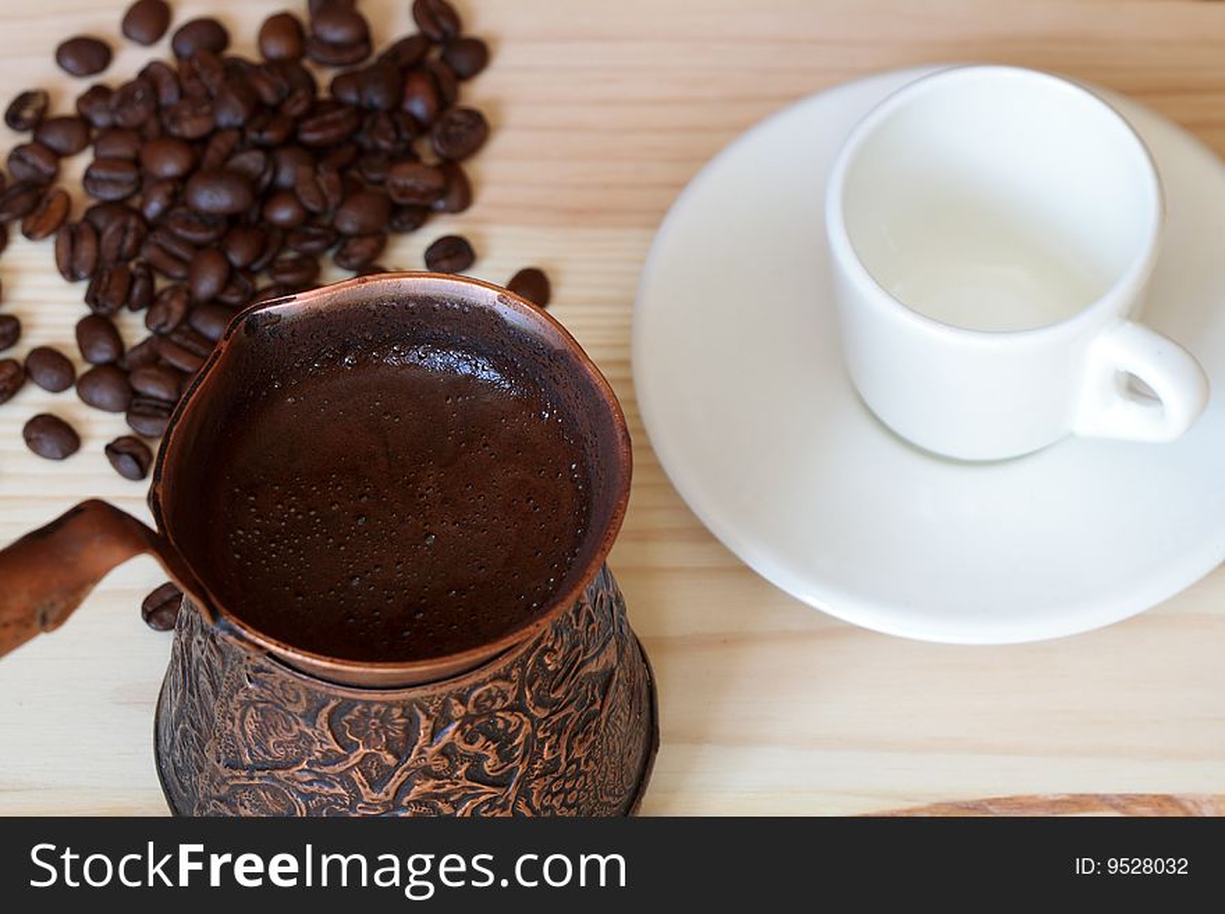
- width across the empty white coffee cup near (1004, 269) (centimetres): 6.4
- the dark coffee in pot grasp width (centimetres): 6.5
- width of the cup handle near (1135, 405) in scene (centimetres): 2.2
- real distance the dark coffee in pot near (393, 486) to the empty white coffee cup near (1004, 269) (centimetres): 15.5
